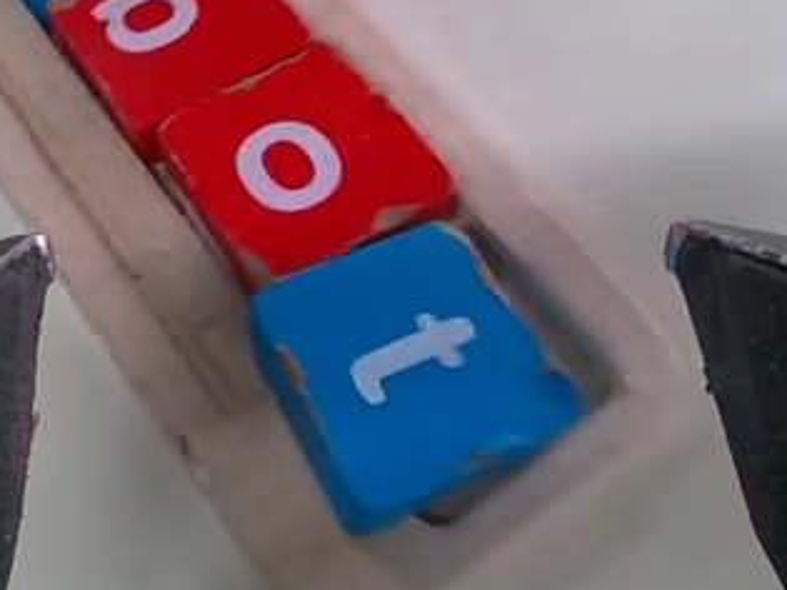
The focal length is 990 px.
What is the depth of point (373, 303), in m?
0.119
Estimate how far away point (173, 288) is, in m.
0.134
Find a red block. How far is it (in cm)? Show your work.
Location: (301, 166)
Endpoints: (206, 219), (402, 120)
Size in the image = √((402 − 206)² + (219 − 120)²) = 220 px
Real size ≈ 3.0 cm
Depth = focal length × real size ÷ size in the image = 990 × 3.0 ÷ 220 = 13.5 cm
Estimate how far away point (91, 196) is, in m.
0.142
